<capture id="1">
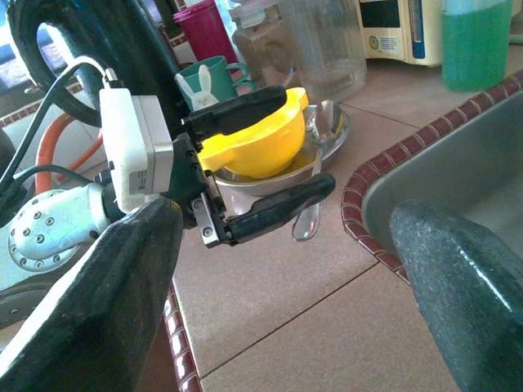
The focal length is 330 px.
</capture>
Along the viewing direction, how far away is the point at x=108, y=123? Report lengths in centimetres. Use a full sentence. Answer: As far as I can tell, the point at x=108, y=123 is 15.3 centimetres from the camera.
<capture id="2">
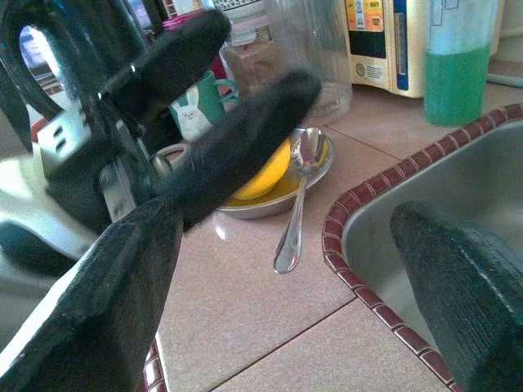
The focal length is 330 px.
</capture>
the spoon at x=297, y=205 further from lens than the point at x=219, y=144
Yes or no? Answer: yes
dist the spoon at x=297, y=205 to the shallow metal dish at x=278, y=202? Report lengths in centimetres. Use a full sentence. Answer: The vector from the spoon at x=297, y=205 to the shallow metal dish at x=278, y=202 has a length of 2.5 centimetres.
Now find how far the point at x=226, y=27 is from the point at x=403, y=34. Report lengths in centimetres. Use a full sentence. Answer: A straight line from the point at x=403, y=34 to the point at x=226, y=27 would be 29.0 centimetres long.
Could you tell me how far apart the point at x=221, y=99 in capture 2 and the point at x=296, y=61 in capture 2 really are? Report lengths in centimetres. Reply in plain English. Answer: Straight-line distance, the point at x=221, y=99 in capture 2 to the point at x=296, y=61 in capture 2: 12.5 centimetres.
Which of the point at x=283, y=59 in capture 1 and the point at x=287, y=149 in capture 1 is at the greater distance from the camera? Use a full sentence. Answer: Of the point at x=283, y=59 in capture 1 and the point at x=287, y=149 in capture 1, the camera is farther from the point at x=283, y=59 in capture 1.
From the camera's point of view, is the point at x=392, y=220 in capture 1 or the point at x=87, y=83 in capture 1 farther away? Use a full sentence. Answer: As for the point at x=87, y=83 in capture 1 and the point at x=392, y=220 in capture 1, the farther away is the point at x=87, y=83 in capture 1.
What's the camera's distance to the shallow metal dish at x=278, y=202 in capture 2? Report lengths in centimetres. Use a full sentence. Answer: The shallow metal dish at x=278, y=202 in capture 2 lies at roughly 31.2 centimetres from the camera.
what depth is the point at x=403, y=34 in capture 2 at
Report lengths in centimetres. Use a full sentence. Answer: Along the camera's viewing axis, the point at x=403, y=34 in capture 2 is 37.5 centimetres out.
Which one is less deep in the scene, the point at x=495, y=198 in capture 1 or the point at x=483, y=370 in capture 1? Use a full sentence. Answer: Checking the point at x=495, y=198 in capture 1 against the point at x=483, y=370 in capture 1, the one with less depth is the point at x=483, y=370 in capture 1.
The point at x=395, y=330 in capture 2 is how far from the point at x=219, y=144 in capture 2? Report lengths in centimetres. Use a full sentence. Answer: A string stretched from the point at x=219, y=144 in capture 2 to the point at x=395, y=330 in capture 2 would measure 17.2 centimetres.
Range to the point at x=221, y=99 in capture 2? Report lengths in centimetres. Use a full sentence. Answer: The picture puts the point at x=221, y=99 in capture 2 at a depth of 49.2 centimetres.
